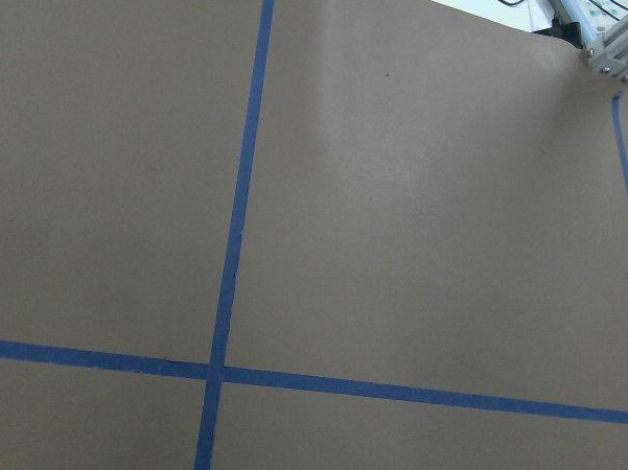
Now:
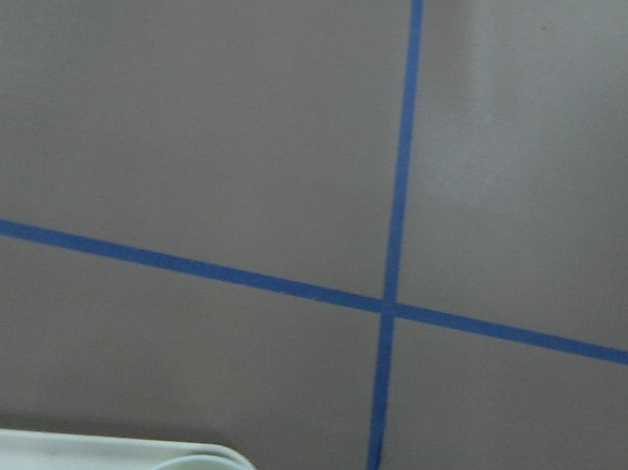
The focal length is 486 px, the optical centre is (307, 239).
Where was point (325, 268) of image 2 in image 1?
[146, 337]
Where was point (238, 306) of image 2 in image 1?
[44, 387]
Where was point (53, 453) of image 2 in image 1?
out of view
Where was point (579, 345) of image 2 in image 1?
[414, 393]
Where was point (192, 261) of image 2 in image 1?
out of view
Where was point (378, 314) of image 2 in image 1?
[204, 381]
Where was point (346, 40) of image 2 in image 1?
[179, 92]
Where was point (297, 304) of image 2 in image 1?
[112, 378]
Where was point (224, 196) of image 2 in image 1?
[32, 266]
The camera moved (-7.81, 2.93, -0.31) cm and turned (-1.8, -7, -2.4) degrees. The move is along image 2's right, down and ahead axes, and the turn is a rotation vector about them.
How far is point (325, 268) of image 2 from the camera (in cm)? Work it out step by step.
Same point in image 1: (146, 337)
Lens distortion: small
With the camera's turn undone = (146, 337) rotated by (1.8, 7, 2.4) degrees = (207, 313)
Disparity in x = 207 - 325 = -118 px
Pixels from centre = 207 - 307 = -100 px
Depth = (focal length × move right - pixels from centre × move ahead) / disparity = (486 × (-7.81) - (-100) × (-0.31)) / (-118) = (-3795.66 - 31) / (-118) = -3826.66 / (-118) = 32.4 cm
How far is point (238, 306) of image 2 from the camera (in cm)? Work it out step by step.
Same point in image 1: (44, 387)
Lens distortion: small
With the camera's turn undone = (44, 387) rotated by (1.8, 7, 2.4) degrees = (113, 354)
Disparity in x = 113 - 238 = -125 px
Pixels from centre = 113 - 307 = -194 px
Depth = (focal length × move right - pixels from centre × move ahead) / disparity = (486 × (-7.81) - (-194) × (-0.31)) / (-125) = (-3795.66 - 60.14) / (-125) = -3855.8 / (-125) = 30.8 cm
